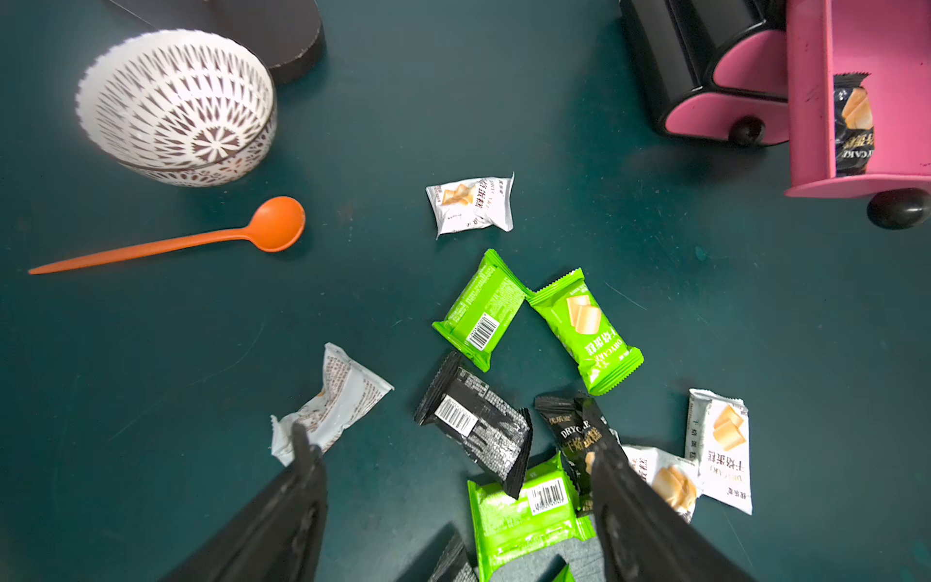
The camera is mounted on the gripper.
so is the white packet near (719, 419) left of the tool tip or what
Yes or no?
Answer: No.
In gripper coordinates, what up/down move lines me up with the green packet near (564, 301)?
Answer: 45 mm down.
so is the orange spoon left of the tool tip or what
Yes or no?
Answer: Yes.
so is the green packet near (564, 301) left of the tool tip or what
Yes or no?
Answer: No.
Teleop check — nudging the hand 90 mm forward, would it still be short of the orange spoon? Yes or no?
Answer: Yes.
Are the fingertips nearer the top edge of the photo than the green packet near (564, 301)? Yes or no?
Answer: No.
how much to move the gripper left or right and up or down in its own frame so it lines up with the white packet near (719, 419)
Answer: 203 mm to the right; 118 mm down.
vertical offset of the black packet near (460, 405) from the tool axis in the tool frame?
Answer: 81 mm down.
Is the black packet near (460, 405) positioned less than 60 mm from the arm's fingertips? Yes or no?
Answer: No.
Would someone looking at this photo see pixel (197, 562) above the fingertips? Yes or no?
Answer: No.
